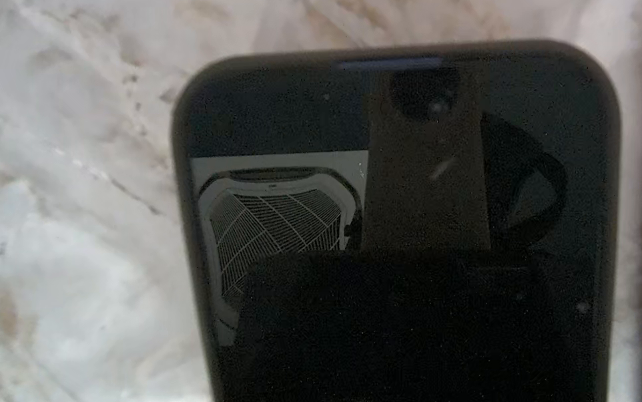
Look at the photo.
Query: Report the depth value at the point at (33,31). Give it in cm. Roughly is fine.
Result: 11
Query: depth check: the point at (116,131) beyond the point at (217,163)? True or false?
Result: true
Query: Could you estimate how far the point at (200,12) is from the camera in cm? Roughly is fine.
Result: 10
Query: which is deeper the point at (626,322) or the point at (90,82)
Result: point at (90,82)
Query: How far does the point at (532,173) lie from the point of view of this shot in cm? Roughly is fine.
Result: 7
